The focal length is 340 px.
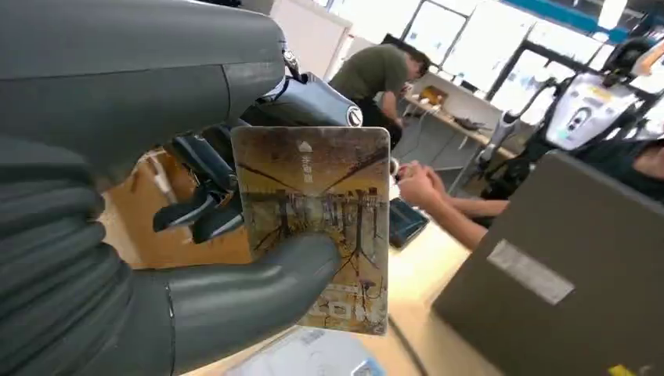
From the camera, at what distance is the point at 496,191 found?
184.9cm

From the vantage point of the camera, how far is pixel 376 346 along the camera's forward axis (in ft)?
1.090

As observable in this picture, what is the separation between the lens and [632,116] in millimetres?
1565

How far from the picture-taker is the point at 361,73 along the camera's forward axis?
7.093ft

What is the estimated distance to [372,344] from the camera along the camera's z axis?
1.092 feet

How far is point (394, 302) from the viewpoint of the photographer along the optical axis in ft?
1.316
